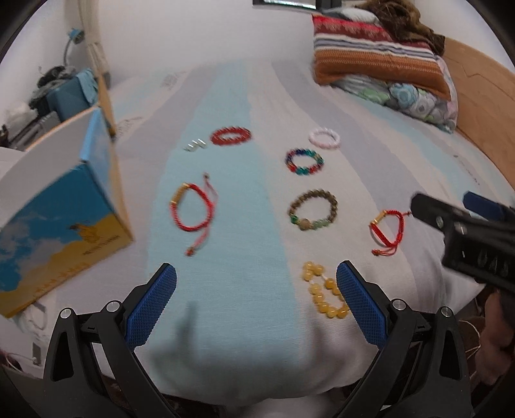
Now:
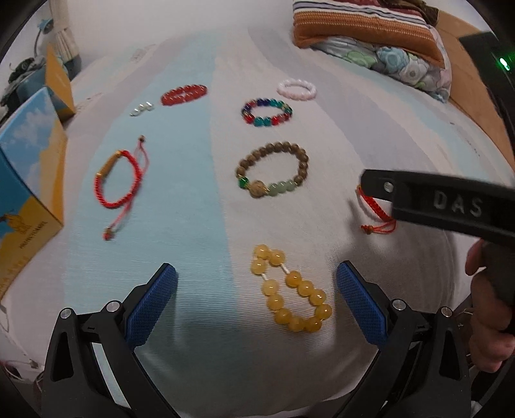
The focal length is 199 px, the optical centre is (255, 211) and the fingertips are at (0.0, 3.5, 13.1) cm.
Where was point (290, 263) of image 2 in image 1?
[327, 273]
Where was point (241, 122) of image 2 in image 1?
[286, 170]
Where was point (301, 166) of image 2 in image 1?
[332, 208]
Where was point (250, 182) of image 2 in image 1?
[299, 219]
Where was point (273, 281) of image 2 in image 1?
[317, 284]
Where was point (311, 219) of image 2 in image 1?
[340, 245]
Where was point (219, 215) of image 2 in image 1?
[279, 242]
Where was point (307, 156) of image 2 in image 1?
[336, 200]
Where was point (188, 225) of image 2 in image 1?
[257, 248]
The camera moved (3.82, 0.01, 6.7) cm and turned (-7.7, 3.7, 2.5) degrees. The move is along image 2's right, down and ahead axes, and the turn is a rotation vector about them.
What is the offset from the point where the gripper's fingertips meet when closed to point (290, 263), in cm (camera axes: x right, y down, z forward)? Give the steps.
In image 1: (327, 273)
Lens distortion: too large to triangulate
Estimated depth ≈ 12.4 cm
Right of the camera = (x − centre x) × depth ÷ focal length = (290 − 255) × 12.4 ÷ 199 = 2.2 cm
Down from the camera = (y − centre y) × depth ÷ focal length = (263 − 211) × 12.4 ÷ 199 = 3.2 cm
From the fingertips = (right, down, depth) − fingertips = (2.2, 3.2, 12.4) − (0.0, 3.5, 13.1) = (2.2, -0.3, -0.7) cm
Between the fingers? maybe
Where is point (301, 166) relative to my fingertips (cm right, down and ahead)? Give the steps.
In image 1: (332, 208)
Lens distortion: too large to triangulate
Estimated depth ≈ 16.2 cm
Right of the camera ≈ 3.9 cm
Down from the camera ≈ -3.9 cm
From the fingertips = (right, down, depth) − fingertips = (3.9, -3.9, 16.2) − (0.0, 3.5, 13.1) = (3.9, -7.4, 3.1) cm
Between the fingers? no
